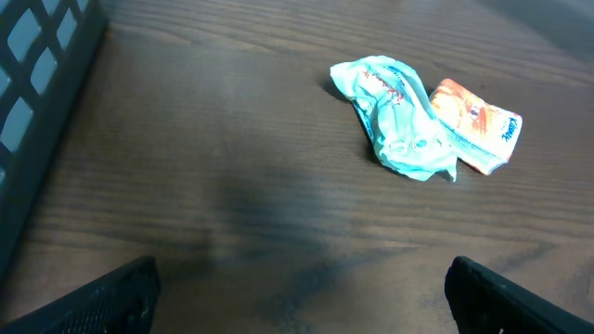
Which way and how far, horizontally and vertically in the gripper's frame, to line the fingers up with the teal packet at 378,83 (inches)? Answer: Shift 2.3 inches to the right and 1.2 inches up.
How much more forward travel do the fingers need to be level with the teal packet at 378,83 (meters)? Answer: About 0.159 meters along the axis.
